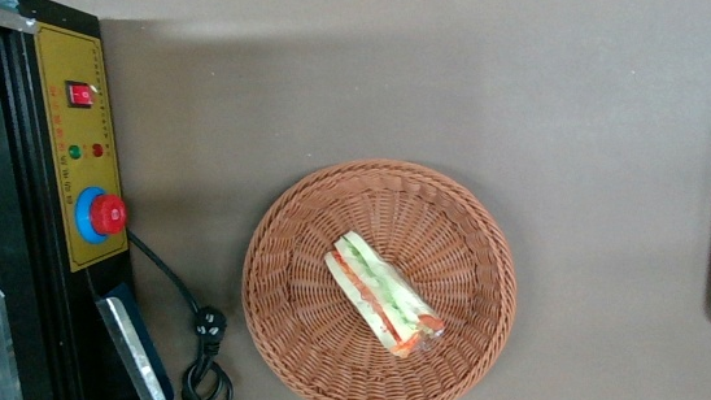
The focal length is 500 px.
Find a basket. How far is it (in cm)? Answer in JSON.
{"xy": [417, 216], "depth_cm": 56.8}
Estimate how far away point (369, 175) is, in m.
0.53
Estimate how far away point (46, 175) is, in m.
0.44
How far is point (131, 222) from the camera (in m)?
0.58
